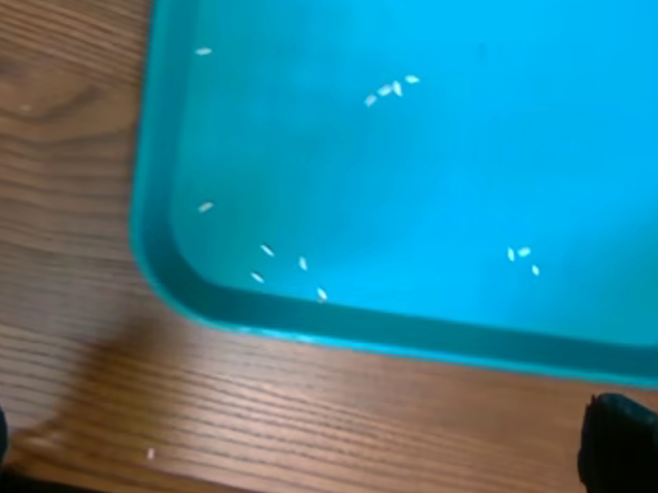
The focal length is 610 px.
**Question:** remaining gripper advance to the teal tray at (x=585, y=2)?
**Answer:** Approx. 193 mm

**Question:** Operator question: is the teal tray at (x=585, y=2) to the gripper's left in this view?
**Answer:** No

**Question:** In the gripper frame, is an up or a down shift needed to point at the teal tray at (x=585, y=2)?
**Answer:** Up

